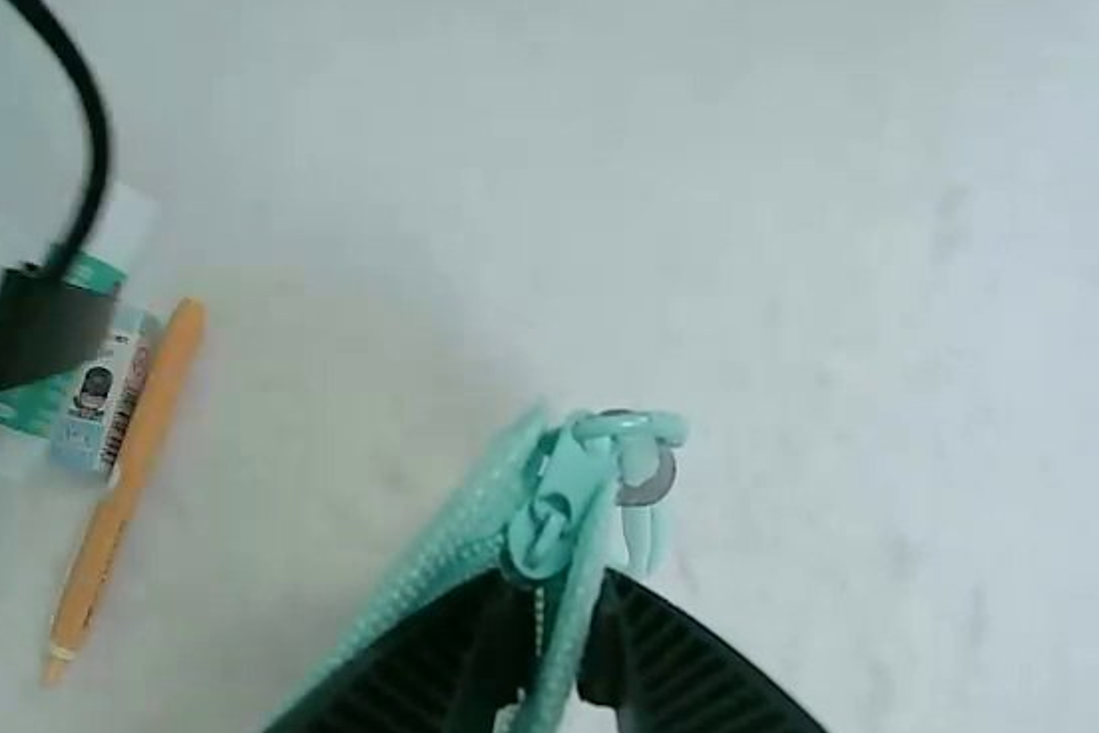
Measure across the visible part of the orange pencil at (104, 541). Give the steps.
Physical size ≈ 13.3 cm
Opposite edges: (54, 681), (193, 299)
Size in the image = √((193 - 54)² + (681 - 299)²) = 407 px
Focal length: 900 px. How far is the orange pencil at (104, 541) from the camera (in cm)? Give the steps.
Depth = focal length × physical size / size in the image = 900 × 13.3 / 407 = 29.4 cm
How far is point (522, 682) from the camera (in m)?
0.130
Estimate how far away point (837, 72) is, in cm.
33.5
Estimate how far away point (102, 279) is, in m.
0.308
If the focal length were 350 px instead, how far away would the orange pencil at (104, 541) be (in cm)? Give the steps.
Depth = focal length × physical size / size in the image = 350 × 13.3 / 407 = 11.4 cm
